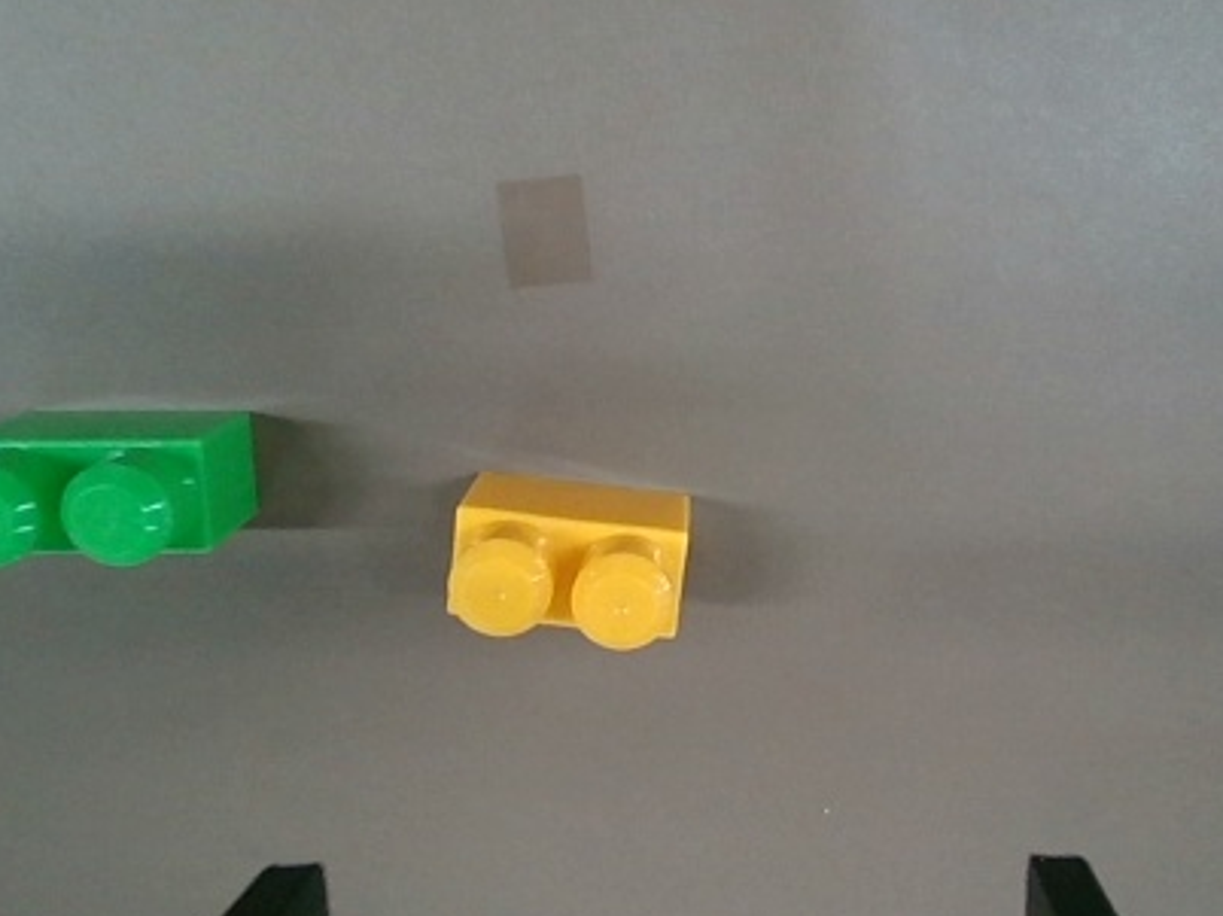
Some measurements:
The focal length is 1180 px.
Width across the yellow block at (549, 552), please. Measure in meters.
0.060 meters
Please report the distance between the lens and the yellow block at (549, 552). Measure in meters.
0.313 meters
